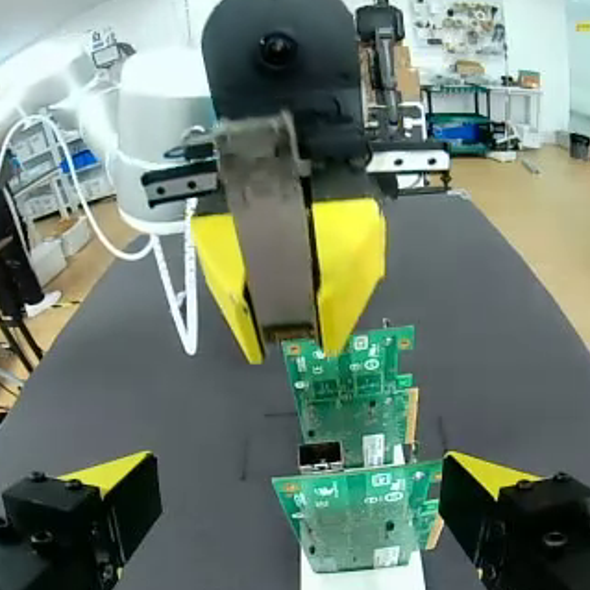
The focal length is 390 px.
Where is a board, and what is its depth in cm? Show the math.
Position in the image: (357, 404)
Edge pixels: (296, 408), (417, 392)
Apparent size = √((417 - 296)² + (408 - 392)²) = 122 px
Real size ≈ 6.7 cm
Distance from the camera = focal length × real size / apparent size = 390 × 6.7 / 122 = 21.4 cm
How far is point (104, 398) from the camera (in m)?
0.39
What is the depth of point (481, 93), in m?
3.27
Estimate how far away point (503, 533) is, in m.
0.07
